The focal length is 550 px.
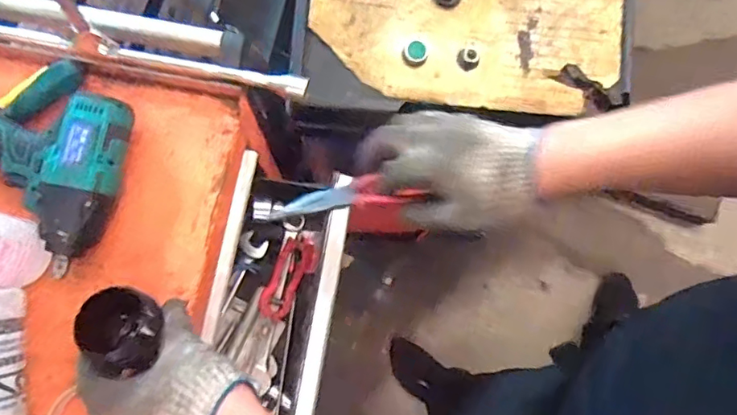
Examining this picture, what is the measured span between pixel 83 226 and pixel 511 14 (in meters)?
0.571

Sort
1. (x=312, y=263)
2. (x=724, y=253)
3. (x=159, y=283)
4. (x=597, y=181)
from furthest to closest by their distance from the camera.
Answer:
(x=724, y=253) → (x=312, y=263) → (x=159, y=283) → (x=597, y=181)

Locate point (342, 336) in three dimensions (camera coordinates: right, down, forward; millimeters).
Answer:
(-77, 378, 1599)

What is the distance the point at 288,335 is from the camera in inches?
31.43

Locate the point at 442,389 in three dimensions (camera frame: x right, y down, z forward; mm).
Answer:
(197, 487, 1460)

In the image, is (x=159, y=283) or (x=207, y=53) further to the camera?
(x=207, y=53)

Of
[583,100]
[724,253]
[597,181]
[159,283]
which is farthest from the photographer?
[724,253]

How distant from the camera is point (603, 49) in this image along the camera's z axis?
0.724 metres

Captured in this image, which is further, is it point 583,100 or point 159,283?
point 583,100

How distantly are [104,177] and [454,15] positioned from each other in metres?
0.465

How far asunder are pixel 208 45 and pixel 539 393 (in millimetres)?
579

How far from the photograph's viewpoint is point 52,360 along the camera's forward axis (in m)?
0.554

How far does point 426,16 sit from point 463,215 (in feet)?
1.112

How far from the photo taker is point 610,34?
0.724m

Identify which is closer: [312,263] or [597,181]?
[597,181]

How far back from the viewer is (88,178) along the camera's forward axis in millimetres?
518

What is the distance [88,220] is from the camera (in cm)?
52.8

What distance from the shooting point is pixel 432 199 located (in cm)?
50.1

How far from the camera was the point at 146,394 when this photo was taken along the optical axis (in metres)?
0.463

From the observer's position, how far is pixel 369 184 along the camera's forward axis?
527 mm

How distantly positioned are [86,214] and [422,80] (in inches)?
16.52

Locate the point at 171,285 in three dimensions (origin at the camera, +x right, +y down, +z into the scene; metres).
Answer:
(-0.205, 0.081, 0.569)

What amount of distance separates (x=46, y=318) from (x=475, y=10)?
619mm
